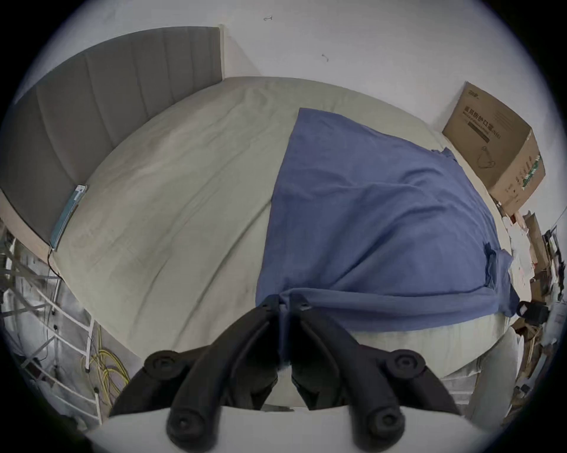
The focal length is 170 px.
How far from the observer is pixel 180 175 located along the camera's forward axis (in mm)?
211

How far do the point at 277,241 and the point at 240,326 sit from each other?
0.339ft

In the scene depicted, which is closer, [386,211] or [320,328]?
[320,328]

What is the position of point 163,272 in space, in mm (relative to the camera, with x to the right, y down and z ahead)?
(-121, 46, 138)

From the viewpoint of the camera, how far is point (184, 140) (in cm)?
26.6

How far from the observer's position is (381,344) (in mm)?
119

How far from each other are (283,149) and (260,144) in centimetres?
4.2

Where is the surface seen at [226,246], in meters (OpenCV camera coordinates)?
(-0.057, 0.019, 0.160)

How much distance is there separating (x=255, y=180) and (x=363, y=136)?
274mm

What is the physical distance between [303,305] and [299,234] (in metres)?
0.089

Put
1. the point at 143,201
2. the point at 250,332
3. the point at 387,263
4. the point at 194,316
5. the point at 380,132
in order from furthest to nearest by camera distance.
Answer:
1. the point at 380,132
2. the point at 143,201
3. the point at 387,263
4. the point at 194,316
5. the point at 250,332

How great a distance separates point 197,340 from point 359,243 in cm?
18.5

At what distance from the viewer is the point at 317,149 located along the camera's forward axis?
0.261m

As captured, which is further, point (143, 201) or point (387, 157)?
point (387, 157)

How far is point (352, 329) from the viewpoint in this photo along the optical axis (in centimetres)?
12.7

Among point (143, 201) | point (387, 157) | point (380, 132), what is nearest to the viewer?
point (143, 201)

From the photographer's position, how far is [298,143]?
26.8cm

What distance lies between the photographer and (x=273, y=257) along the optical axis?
0.157 metres

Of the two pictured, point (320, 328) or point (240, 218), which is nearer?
point (320, 328)

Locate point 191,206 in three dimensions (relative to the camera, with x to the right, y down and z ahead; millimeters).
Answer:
(-111, -25, 182)

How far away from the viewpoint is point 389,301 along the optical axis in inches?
4.97

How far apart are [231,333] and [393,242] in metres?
0.179

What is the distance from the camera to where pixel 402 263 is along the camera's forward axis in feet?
0.492
